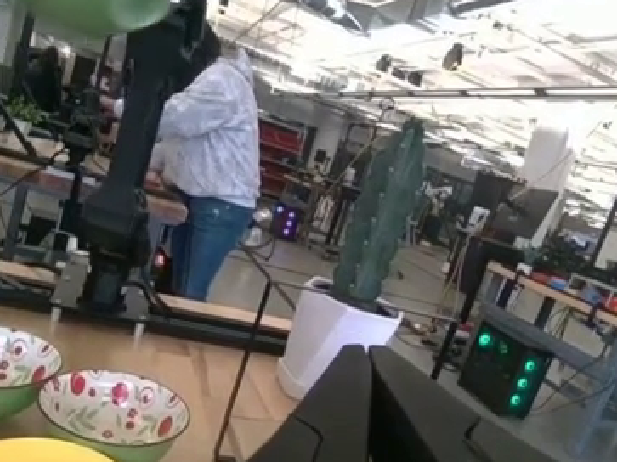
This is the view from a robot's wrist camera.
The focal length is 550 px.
**Question:** How much distance separates the camera from the cactus located at (395, 179)?
A: 11.6 inches
B: 24.3 inches
**Answer:** B: 24.3 inches

**Question:** How wide does the hand have to open to take the cactus located at (395, 179)?
A: 2.5 inches
B: 1.4 inches
**Answer:** A: 2.5 inches

